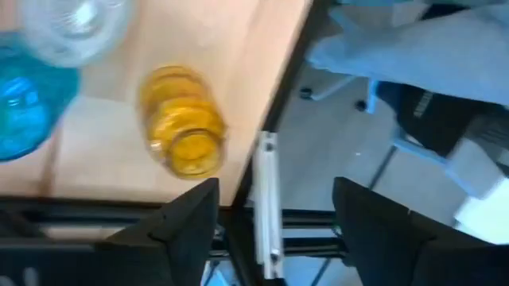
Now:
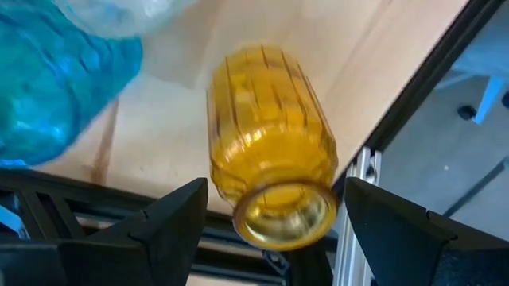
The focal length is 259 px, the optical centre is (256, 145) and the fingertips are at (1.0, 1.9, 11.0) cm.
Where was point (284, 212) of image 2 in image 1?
[198, 162]
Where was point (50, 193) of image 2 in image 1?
[4, 208]
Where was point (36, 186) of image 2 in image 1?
out of view
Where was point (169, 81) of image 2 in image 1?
[104, 99]
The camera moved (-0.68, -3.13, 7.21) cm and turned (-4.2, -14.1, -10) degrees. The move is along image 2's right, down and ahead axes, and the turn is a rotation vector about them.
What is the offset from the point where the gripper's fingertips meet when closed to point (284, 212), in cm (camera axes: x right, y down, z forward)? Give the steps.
Match in image 1: (198, 162)
Lens distortion: small
Without the rotation = (198, 162) rotated by (4.2, 14.1, 10) degrees = (262, 138)
Shift in y = 138 - 212 = -74 px
Pixels from centre = 138 - 145 = -7 px
Depth = (focal length · move down - pixels from centre · move ahead) / shift = (259 · (-3.13) - (-7) · 7.21) / (-74) = (-810.67 - (-50.47)) / (-74) = -760.2 / (-74) = 10.3 cm
Right of the camera = (x - centre x) · depth / focal length = (284 - 256) · 10.3 / 259 = 1.1 cm
Down from the camera = (y - centre y) · depth / focal length = (212 - 145) · 10.3 / 259 = 2.7 cm
From the fingertips = (right, down, depth) - fingertips = (1.1, 2.7, 10.3) - (1.0, 1.9, 11.0) = (0.1, 0.8, -0.7) cm
Between the fingers? yes
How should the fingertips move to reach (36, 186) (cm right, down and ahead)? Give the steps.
Match in image 1: out of view, so can't triangulate
Estimated depth ≈ 18.7 cm
Right of the camera ≈ -16.2 cm
Down from the camera ≈ 3.0 cm
From the fingertips = (right, down, depth) - fingertips = (-16.2, 3.0, 18.7) - (1.0, 1.9, 11.0) = (-17.2, 1.1, 7.7) cm
Between the fingers? no
